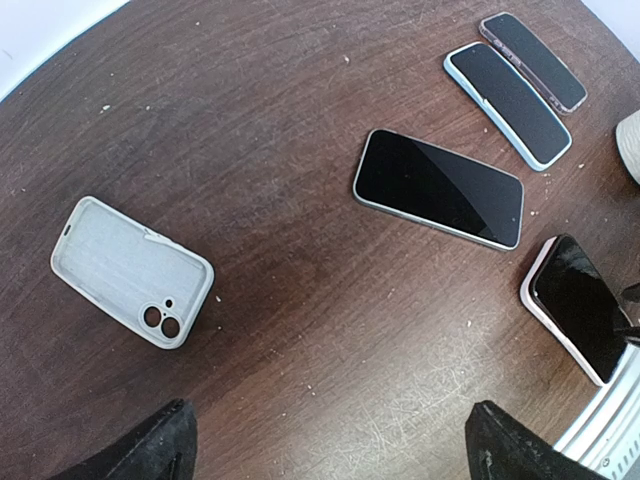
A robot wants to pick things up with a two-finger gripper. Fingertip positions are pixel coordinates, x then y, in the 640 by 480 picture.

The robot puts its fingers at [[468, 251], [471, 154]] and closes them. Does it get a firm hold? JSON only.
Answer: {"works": true}

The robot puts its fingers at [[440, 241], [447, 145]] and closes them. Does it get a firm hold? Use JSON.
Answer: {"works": true}

